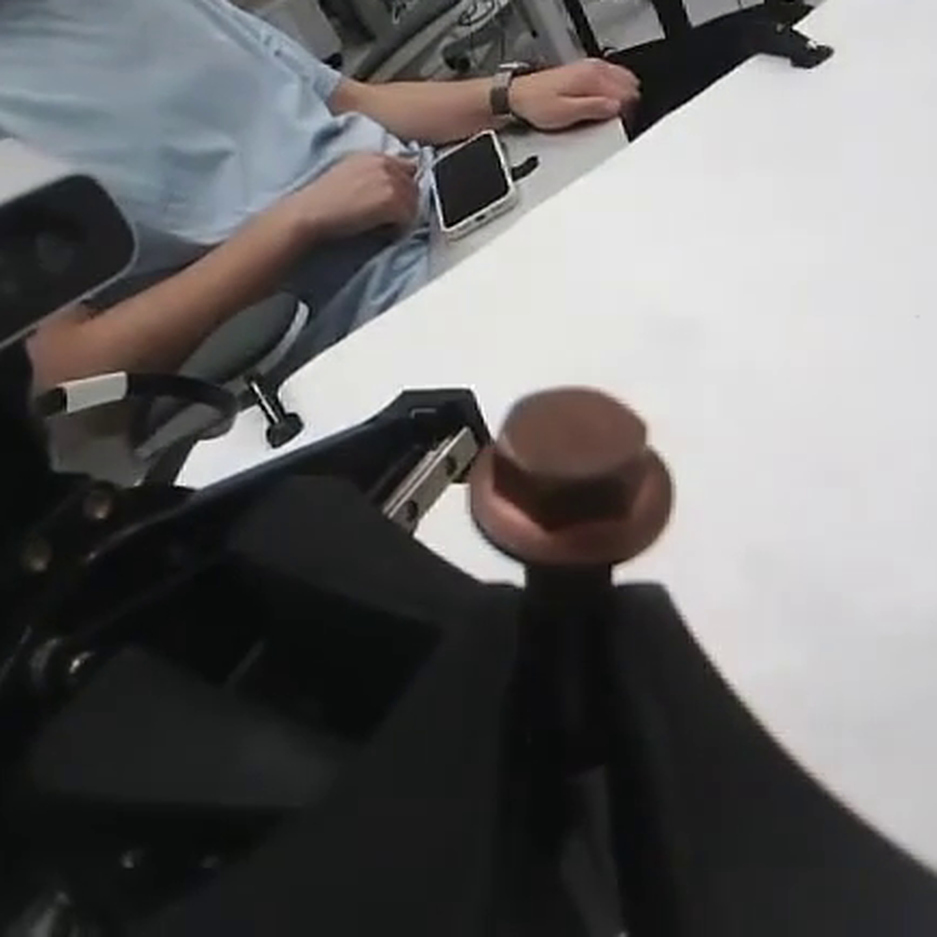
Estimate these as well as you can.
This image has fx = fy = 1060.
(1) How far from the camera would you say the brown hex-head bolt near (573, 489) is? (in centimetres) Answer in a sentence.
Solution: The brown hex-head bolt near (573, 489) is at a depth of 9.7 centimetres.
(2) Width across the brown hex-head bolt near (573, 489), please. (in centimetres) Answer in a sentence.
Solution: A grasp on the brown hex-head bolt near (573, 489) requires a jaw opening of about 2.0 centimetres.
